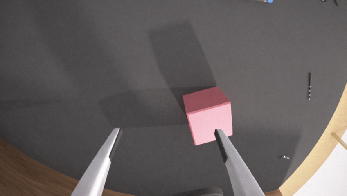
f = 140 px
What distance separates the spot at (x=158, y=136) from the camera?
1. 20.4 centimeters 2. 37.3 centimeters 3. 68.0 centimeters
1.
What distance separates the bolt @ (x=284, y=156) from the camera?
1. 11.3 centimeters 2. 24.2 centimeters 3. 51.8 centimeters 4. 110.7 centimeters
2.
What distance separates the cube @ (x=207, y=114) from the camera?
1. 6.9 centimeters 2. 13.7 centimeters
2.
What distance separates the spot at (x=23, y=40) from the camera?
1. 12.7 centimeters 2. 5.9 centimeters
1.
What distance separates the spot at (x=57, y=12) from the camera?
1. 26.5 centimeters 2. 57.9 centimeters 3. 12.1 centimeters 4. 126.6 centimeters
3.
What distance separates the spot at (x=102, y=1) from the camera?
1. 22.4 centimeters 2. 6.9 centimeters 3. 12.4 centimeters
3.
